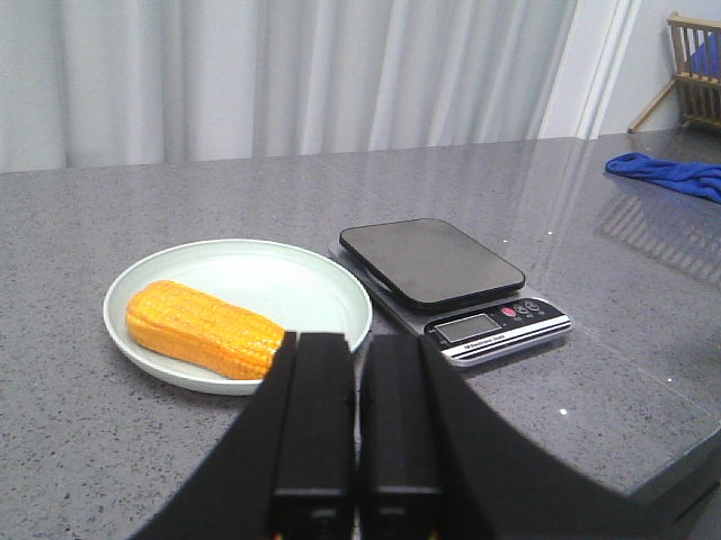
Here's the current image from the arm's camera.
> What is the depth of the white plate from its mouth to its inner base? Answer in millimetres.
25 mm.
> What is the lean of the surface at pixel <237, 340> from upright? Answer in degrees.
61 degrees.
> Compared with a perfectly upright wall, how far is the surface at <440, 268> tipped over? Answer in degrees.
87 degrees.
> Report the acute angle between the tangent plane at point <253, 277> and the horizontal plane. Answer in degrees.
12 degrees.
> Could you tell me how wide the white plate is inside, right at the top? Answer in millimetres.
191 mm.
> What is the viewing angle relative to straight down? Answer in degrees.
61 degrees.
